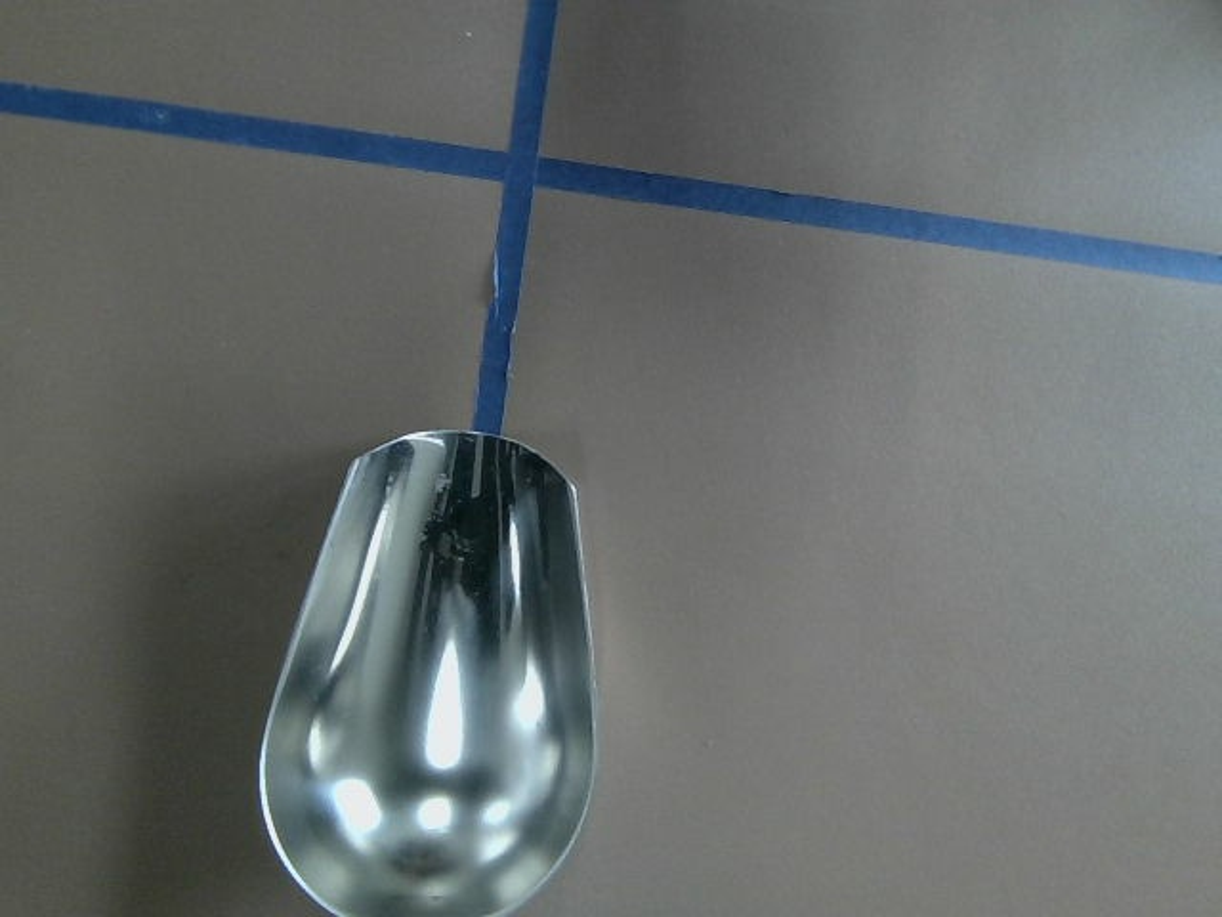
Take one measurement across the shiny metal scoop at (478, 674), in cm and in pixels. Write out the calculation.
True size ≈ 9.4 cm
Edges: (283, 674), (590, 674)
Size in pixels = 590 − 283 = 307 px
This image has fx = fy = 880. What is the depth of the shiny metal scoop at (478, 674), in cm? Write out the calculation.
Depth = focal length × true size / size in pixels = 880 × 9.4 / 307 = 26.9 cm
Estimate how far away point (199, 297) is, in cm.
29.1
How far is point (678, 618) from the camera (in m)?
0.305
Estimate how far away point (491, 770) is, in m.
0.275
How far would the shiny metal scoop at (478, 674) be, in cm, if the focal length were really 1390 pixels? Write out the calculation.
Depth = focal length × true size / size in pixels = 1390 × 9.4 / 307 = 42.6 cm
